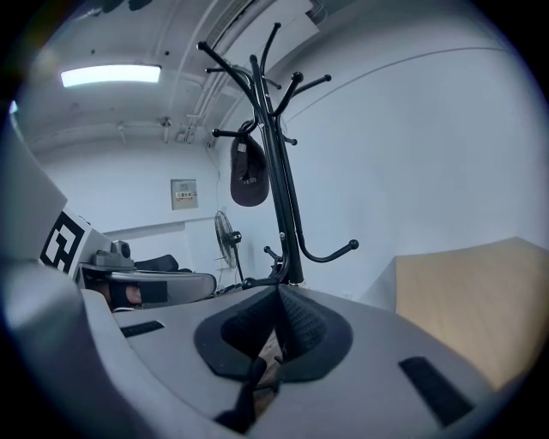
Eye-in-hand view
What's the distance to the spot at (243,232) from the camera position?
214cm
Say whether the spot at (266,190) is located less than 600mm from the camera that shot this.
yep
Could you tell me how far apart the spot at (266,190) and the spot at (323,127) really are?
106cm
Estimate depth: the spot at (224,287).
249cm
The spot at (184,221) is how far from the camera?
215cm
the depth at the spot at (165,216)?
190cm
